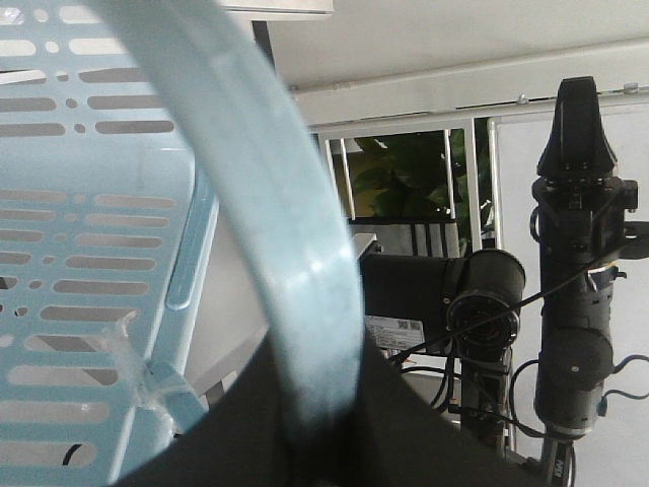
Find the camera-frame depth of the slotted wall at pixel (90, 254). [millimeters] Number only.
301
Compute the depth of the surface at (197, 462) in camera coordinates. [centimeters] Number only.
7.0
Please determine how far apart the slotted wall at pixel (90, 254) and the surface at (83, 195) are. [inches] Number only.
1.7
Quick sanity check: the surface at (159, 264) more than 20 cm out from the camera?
yes
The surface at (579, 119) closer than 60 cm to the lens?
yes
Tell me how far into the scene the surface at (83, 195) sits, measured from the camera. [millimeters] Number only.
320
